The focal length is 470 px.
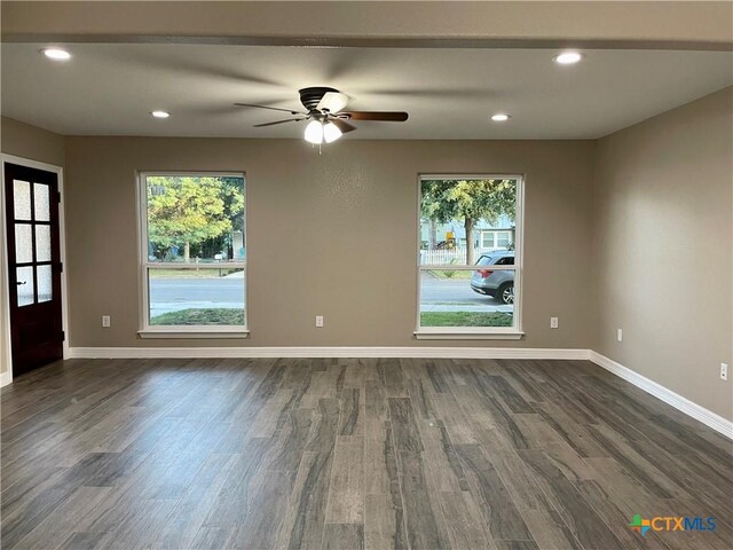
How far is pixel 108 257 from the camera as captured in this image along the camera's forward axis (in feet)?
17.5

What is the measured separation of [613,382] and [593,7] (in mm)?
3633

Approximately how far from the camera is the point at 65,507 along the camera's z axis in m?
2.39

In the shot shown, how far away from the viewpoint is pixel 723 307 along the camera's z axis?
3395 millimetres

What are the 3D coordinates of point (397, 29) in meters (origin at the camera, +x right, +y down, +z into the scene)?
(0.14, -1.08, 2.05)

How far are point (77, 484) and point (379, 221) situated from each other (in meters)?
3.74

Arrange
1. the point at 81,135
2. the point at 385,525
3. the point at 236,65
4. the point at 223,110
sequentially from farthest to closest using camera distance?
the point at 81,135 → the point at 223,110 → the point at 236,65 → the point at 385,525

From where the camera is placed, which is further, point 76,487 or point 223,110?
point 223,110

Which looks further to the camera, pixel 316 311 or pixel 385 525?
pixel 316 311

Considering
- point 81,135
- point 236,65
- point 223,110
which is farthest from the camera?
point 81,135

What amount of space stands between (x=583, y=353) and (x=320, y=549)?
4.34 metres

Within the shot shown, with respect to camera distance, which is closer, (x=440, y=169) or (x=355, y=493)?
(x=355, y=493)

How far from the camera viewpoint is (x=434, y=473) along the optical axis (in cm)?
274

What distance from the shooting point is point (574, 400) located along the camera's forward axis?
403cm

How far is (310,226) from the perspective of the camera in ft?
17.6

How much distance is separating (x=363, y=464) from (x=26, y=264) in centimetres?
406

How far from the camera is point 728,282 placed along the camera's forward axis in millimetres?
3332

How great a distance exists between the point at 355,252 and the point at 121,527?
12.0 feet

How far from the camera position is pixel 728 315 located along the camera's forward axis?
334 cm

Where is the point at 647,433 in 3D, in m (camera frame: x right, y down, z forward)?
(2.01, 1.13, 3.34)

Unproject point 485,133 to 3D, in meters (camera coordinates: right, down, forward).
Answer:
(1.26, -1.51, 4.98)

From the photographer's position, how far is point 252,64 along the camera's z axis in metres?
2.98

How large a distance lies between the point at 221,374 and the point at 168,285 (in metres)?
1.44
